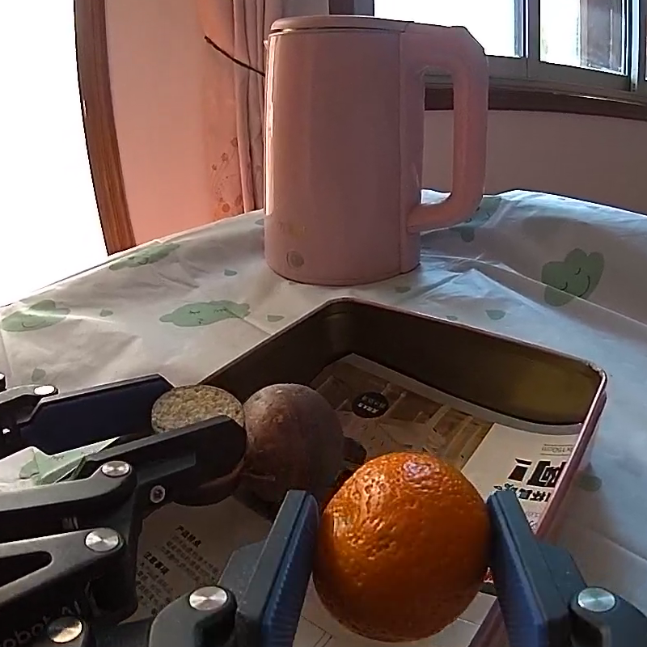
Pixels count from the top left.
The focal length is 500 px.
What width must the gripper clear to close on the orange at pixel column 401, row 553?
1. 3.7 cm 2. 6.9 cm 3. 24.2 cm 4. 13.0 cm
1. 3.7 cm
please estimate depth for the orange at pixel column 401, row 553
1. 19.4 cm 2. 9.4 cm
2. 9.4 cm
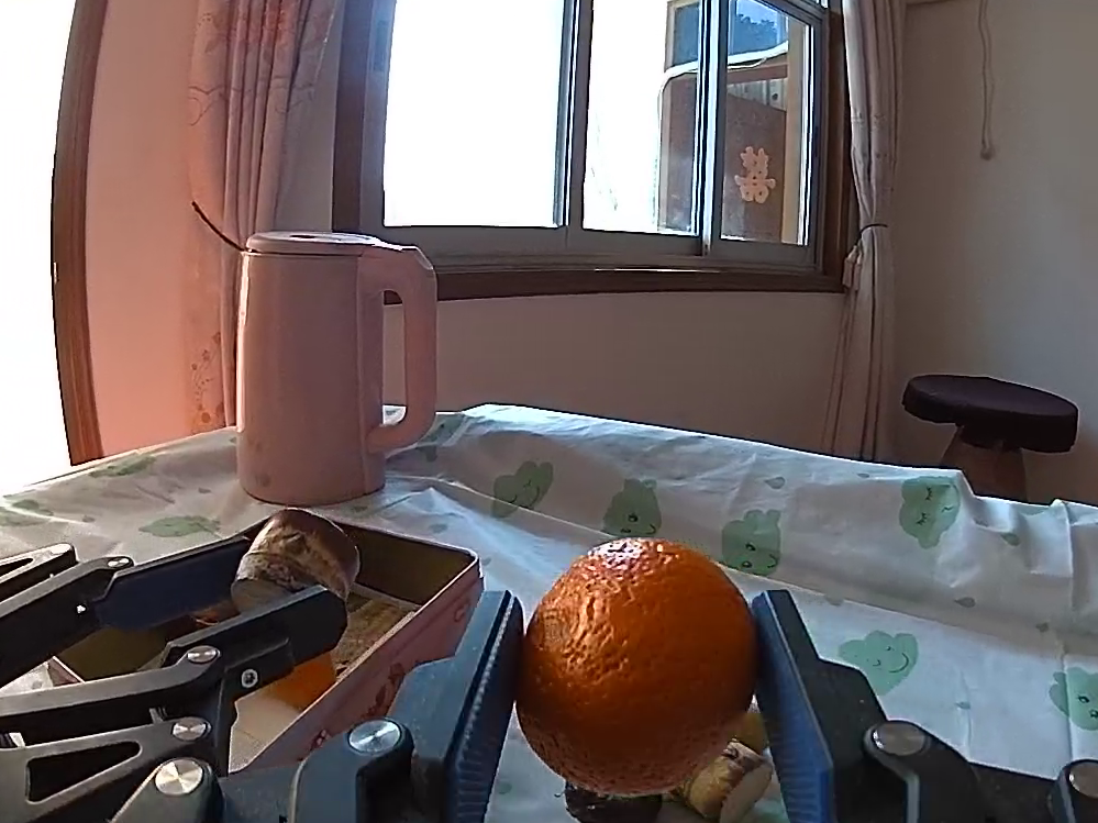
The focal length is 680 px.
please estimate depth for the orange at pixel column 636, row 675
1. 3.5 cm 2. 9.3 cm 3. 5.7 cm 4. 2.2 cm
2. 9.3 cm
